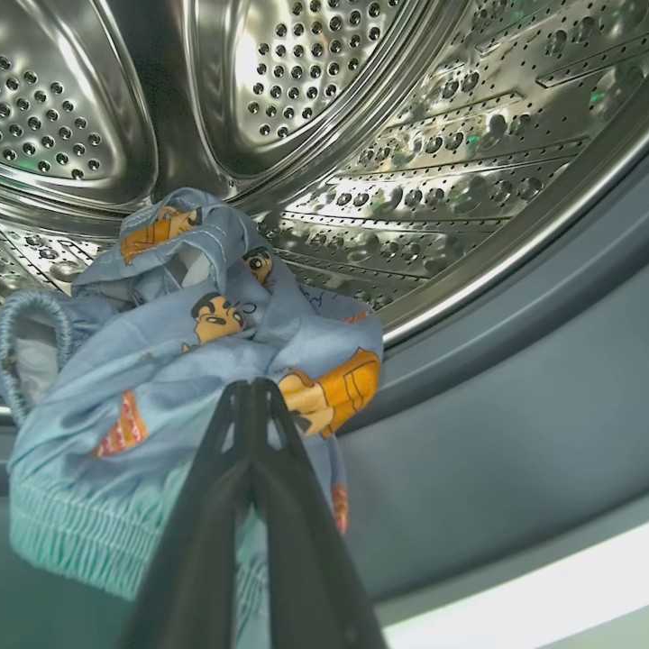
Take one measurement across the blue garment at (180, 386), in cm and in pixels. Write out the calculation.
True size ≈ 12.3 cm
Edge pixels: (17, 438), (379, 323)
Size in pixels = √((379 - 17)² + (438 - 323)²) = 380 px
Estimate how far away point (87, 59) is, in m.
0.345
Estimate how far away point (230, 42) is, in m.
0.353
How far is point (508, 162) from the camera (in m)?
0.288
